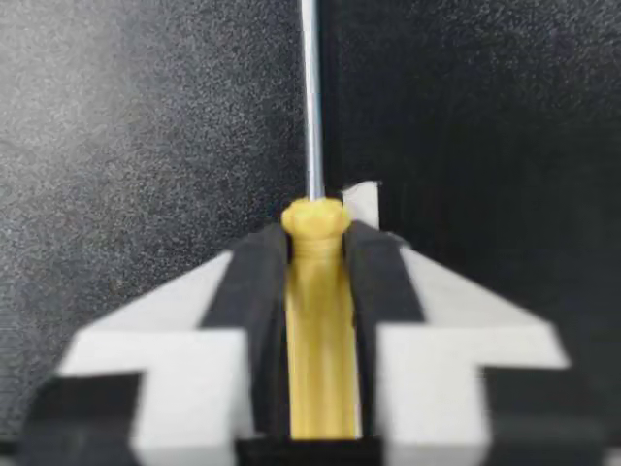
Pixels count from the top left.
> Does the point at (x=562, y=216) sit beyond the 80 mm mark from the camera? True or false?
true
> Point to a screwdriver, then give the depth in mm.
(x=319, y=331), 127 mm
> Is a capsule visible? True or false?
false
